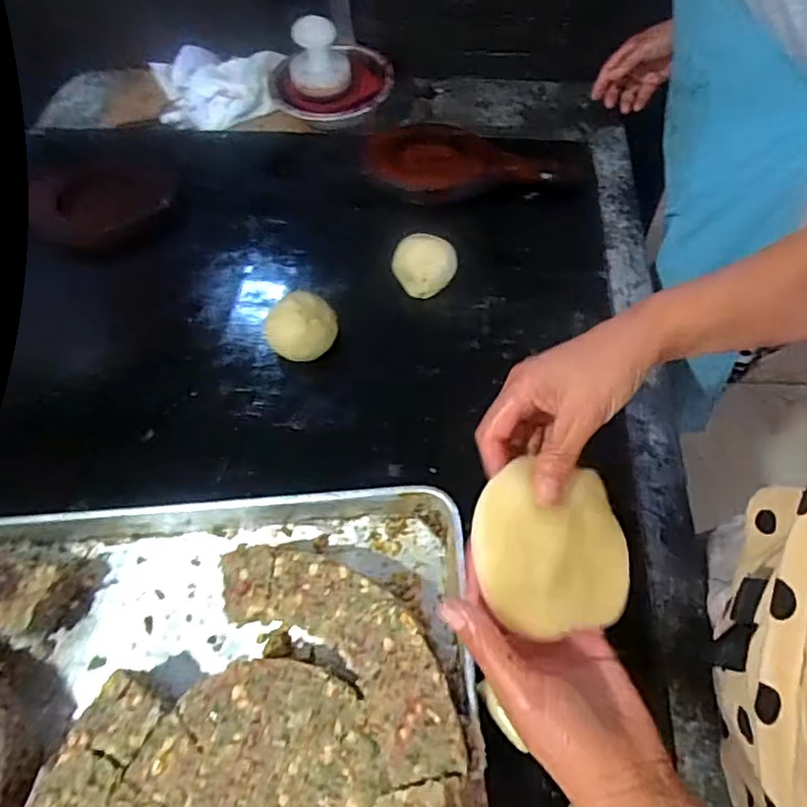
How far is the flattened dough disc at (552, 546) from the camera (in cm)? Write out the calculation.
Endpoints: (531, 457), (531, 640)
True size ≈ 11.0 cm
Size in pixels = 640 − 457 = 183 px
Focal length ≈ 590 px
Distance from the camera = focal length × true size / size in pixels = 590 × 11.0 / 183 = 35.5 cm
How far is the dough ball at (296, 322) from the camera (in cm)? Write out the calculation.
Endpoints: (263, 326), (339, 327)
True size ≈ 8.3 cm
Size in pixels = √((339 − 263)² + (327 − 326)²) = 76 px
Distance from the camera = focal length × true size / size in pixels = 590 × 8.3 / 76 = 64.4 cm
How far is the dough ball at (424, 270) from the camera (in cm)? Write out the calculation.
Endpoints: (424, 233), (424, 300)
True size ≈ 7.9 cm
Size in pixels = 300 − 233 = 67 px
Distance from the camera = focal length × true size / size in pixels = 590 × 7.9 / 67 = 69.6 cm
